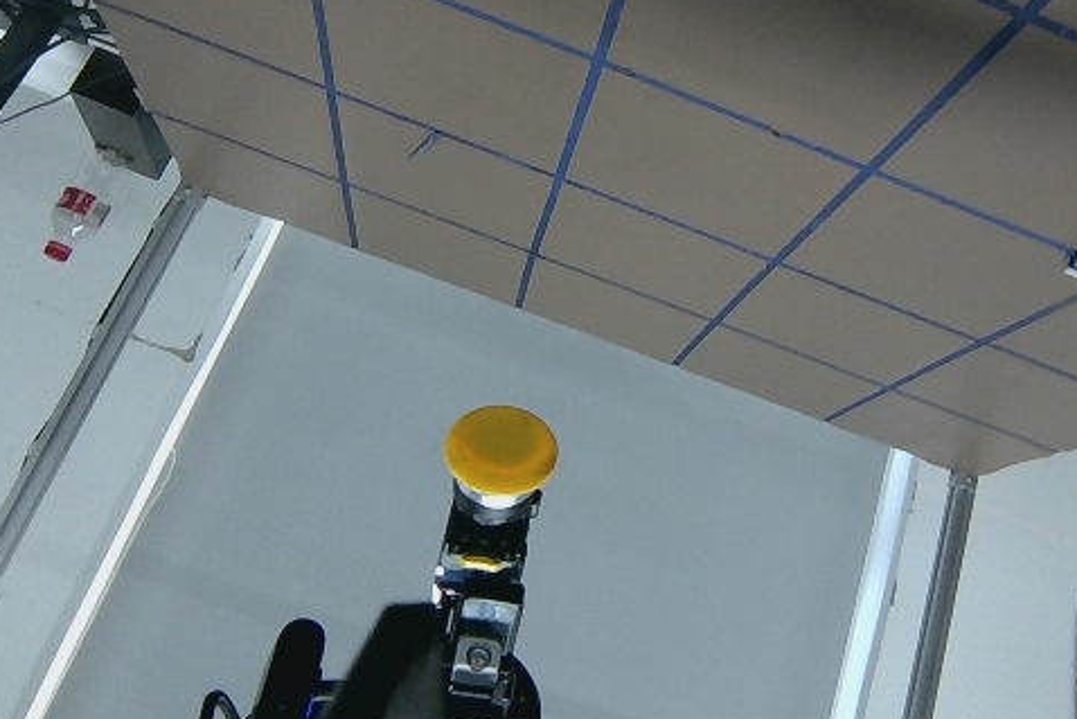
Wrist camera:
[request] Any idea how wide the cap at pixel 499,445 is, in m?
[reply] About 0.045 m.
